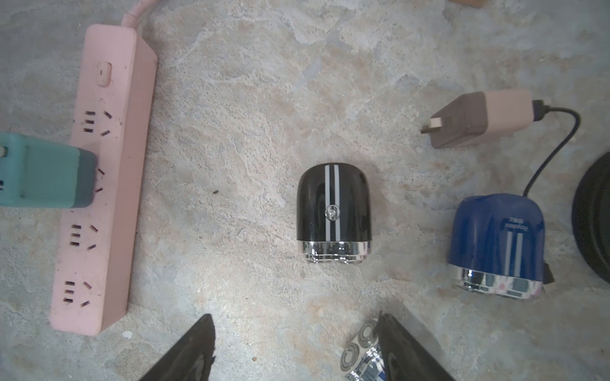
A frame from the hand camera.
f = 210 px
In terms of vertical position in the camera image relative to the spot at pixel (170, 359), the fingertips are further up.
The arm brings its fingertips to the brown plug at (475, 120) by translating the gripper 4.7 inches to the right, 2.7 inches up and 3.4 inches forward.
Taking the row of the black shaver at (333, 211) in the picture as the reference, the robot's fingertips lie below it.
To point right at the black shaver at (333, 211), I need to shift 1.0 inches to the right and 0.6 inches up.
